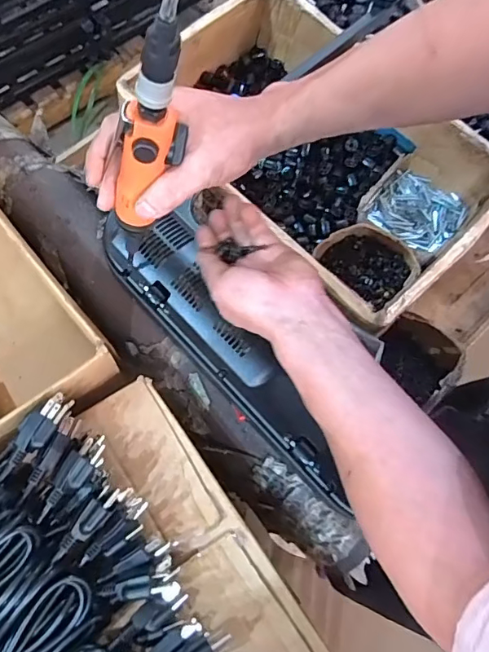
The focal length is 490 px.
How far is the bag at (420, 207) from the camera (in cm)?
80.4
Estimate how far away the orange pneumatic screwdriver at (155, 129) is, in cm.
37.1
